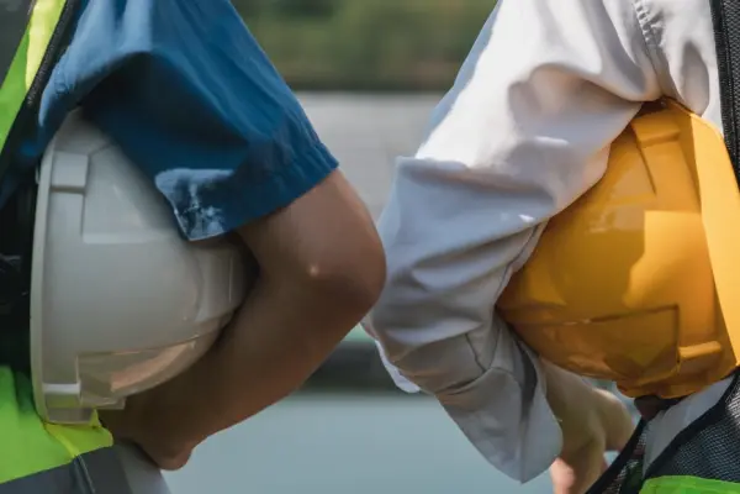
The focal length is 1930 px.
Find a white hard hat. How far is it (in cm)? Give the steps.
Position in the image: (115, 282)
Edge pixels: (78, 111), (122, 405)
Apparent size = √((122 − 78)² + (405 − 111)²) = 297 px
Physical size ≈ 23.0 cm
Distance from the camera = focal length × physical size / apparent size = 1930 × 23.0 / 297 = 149.5 cm
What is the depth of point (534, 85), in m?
1.643
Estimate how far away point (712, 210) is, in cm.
161.0
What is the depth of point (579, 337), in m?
1.694
